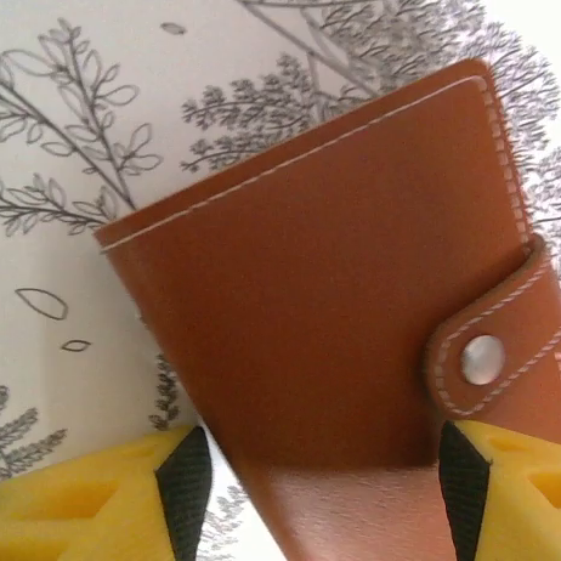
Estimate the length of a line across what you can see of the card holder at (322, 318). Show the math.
Physical size ≈ 7.4 cm
Opposite edges: (208, 426), (552, 266)
Size in pixels = √((552 − 208)² + (426 − 266)²) = 379 px
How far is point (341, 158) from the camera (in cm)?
7.9
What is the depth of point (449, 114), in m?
0.09
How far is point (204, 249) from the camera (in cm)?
7.4
